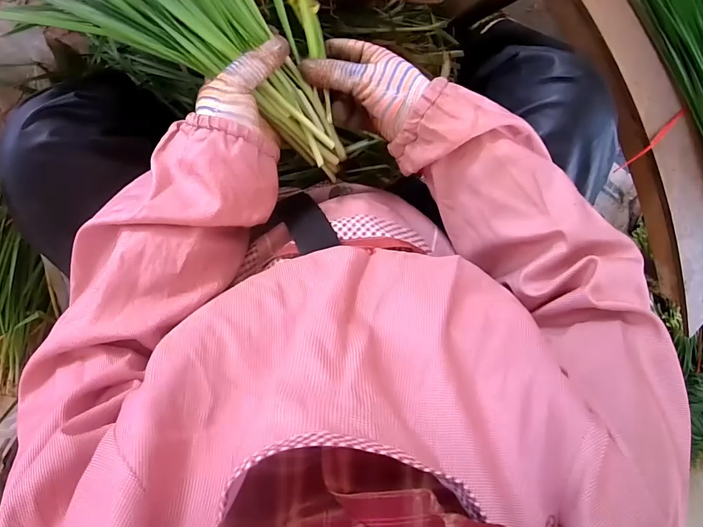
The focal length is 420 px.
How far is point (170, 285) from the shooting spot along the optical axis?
27.2 centimetres

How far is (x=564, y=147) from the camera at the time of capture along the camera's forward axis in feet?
1.08

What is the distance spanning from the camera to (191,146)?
0.28 m

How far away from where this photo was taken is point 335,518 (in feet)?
0.47

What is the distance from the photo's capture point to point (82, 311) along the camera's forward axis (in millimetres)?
238

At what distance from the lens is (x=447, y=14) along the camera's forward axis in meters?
0.65

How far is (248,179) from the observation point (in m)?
0.29

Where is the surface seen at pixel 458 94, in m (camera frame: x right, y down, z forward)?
(0.087, -0.125, 0.292)

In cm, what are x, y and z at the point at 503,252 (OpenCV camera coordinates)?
(11.6, -0.8, 30.3)

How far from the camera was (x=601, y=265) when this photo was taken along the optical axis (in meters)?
0.25

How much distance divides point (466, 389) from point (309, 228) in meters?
0.19

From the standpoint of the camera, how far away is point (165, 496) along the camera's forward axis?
13.7 centimetres

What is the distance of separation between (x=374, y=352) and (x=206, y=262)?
15.7cm

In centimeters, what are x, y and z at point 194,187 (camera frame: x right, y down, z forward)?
(-11.1, -5.5, 28.1)
